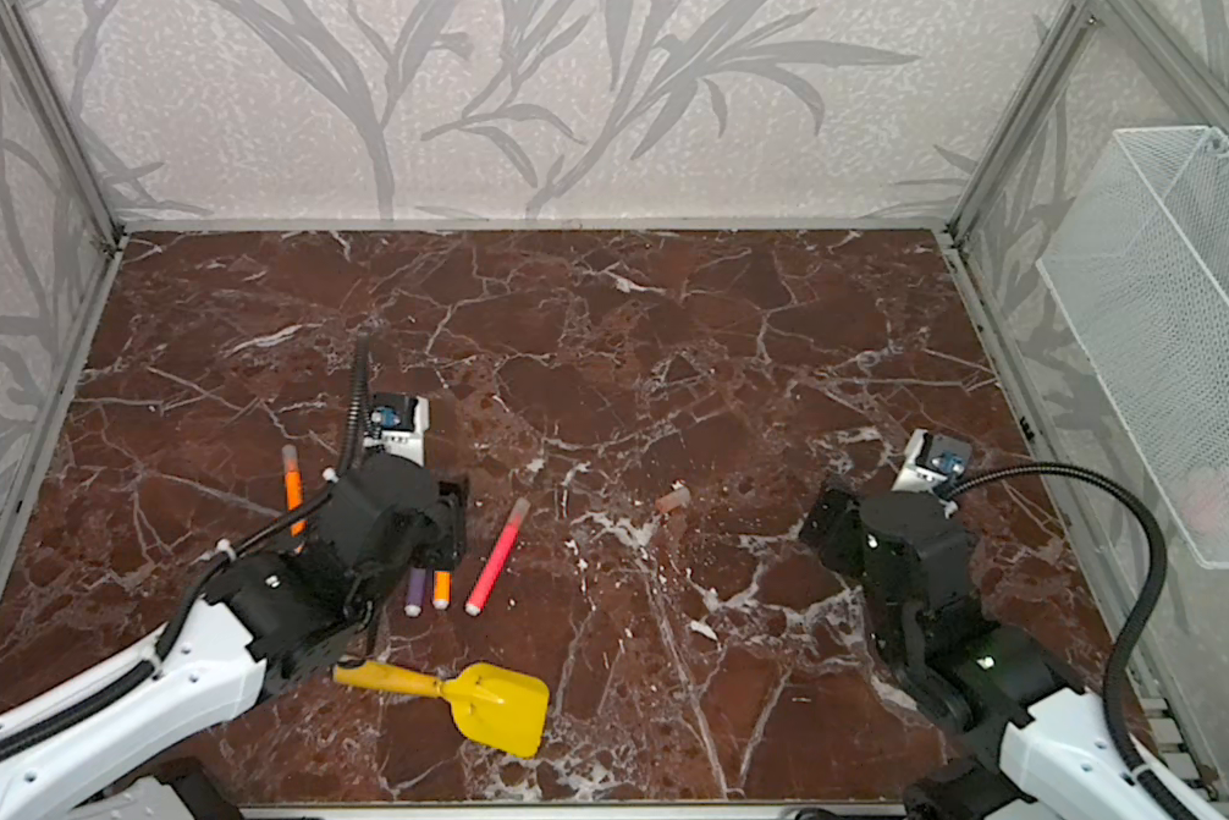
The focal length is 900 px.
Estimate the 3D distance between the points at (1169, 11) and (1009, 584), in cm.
60.4
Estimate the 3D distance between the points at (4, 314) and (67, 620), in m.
0.36
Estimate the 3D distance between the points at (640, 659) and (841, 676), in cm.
19.0
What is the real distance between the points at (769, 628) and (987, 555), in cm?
25.5
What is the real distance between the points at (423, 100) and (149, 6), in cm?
33.3
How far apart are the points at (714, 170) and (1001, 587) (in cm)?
60.1
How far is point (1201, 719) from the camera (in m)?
0.87
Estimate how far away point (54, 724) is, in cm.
46.8
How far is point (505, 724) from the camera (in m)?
0.82
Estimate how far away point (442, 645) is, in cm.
88.0
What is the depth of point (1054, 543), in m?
0.95
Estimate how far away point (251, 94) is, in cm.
111.8
